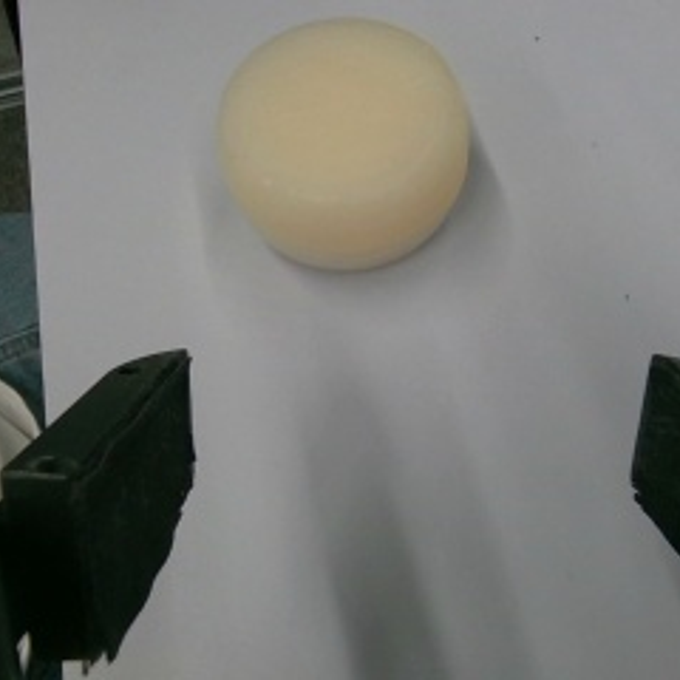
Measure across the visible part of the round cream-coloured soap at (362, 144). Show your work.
Real size ≈ 6.1 cm
Endpoints: (219, 144), (468, 144)
Size in the image = 468 - 219 = 249 px
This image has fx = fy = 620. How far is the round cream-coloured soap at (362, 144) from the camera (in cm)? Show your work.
Distance = focal length * real size / size in the image = 620 * 6.1 / 249 = 15.2 cm
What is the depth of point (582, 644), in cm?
13.6
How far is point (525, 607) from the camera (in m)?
0.14
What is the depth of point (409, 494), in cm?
15.1
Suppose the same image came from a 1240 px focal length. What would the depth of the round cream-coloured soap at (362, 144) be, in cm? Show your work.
Distance = focal length * real size / size in the image = 1240 * 6.1 / 249 = 30.4 cm
